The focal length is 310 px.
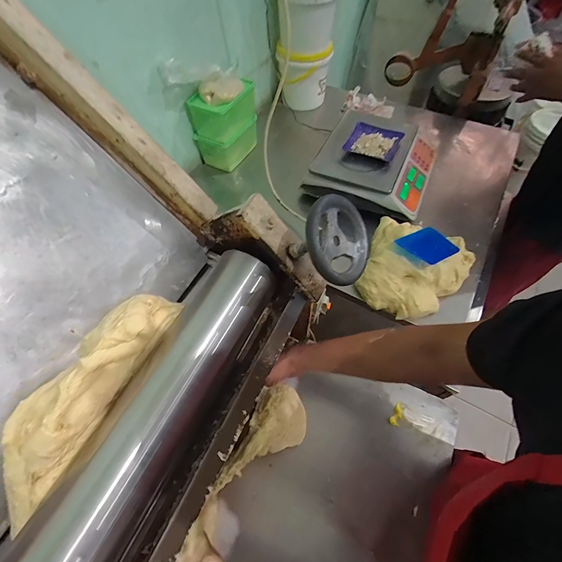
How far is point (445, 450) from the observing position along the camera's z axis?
0.635 m

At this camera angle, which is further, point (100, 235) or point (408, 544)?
point (408, 544)

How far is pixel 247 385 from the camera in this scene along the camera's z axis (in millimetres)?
445

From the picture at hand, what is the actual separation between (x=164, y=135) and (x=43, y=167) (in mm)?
513

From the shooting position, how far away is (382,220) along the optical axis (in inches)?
31.14

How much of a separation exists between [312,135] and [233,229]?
739 mm

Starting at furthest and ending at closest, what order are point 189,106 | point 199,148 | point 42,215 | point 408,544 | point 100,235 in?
1. point 199,148
2. point 189,106
3. point 408,544
4. point 100,235
5. point 42,215

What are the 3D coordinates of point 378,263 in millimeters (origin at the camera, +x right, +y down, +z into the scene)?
(226, -40, 710)

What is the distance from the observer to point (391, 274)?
2.308 feet

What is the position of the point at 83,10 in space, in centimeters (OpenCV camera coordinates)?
(-37.2, -51.1, 57.7)

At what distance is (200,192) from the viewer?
50.2cm

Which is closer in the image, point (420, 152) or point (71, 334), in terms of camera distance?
point (71, 334)

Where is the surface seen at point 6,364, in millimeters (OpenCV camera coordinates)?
(-347, 105, 386)

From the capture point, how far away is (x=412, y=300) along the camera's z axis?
2.231ft

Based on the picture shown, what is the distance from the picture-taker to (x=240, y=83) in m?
0.885

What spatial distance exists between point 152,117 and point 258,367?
2.393ft

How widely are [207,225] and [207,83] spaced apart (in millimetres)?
556

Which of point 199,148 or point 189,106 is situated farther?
point 199,148

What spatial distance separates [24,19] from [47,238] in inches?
10.43

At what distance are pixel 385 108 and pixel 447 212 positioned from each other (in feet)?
1.360

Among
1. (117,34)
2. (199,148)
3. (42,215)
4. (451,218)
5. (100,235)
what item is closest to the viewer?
(42,215)

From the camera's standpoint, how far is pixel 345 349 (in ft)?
1.735

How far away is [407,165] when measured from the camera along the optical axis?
0.862m
